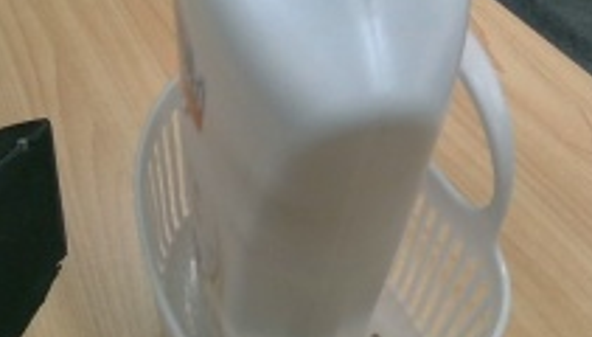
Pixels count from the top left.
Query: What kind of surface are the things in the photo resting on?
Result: a light wood-grain surface
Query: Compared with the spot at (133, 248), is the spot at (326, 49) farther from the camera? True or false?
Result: false
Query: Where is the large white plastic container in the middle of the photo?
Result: It is in a pale slotted basket with a handle.
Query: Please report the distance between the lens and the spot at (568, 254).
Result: 29.1 cm from the camera.
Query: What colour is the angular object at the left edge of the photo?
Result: black
